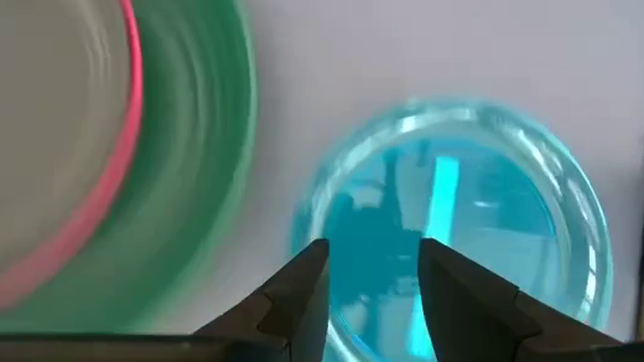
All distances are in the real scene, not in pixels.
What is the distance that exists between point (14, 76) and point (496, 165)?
23.8 cm

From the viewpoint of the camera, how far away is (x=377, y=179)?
20.1 cm

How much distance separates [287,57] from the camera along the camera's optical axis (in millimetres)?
204

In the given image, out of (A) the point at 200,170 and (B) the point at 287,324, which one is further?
(A) the point at 200,170

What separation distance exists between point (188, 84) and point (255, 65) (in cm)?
3.4

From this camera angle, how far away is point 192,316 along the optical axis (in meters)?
0.199

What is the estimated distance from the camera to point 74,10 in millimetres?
194

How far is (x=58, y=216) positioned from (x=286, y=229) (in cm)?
10.5

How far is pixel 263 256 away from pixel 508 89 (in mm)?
153

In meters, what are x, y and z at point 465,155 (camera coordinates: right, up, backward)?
(0.074, 0.013, -0.204)

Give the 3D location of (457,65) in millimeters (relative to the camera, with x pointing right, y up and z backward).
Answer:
(71, 60, -207)

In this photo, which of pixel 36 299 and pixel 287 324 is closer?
pixel 287 324

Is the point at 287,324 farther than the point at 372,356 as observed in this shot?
No

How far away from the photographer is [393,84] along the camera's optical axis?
0.673 feet

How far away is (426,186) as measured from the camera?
0.662 feet

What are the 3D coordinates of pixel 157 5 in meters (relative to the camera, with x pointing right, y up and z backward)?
(-0.078, 0.084, -0.194)

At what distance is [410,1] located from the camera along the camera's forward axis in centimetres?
20.7

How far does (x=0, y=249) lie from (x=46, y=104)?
0.069m

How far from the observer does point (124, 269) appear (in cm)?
18.7

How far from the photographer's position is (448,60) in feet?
0.678

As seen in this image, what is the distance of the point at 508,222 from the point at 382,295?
75 mm
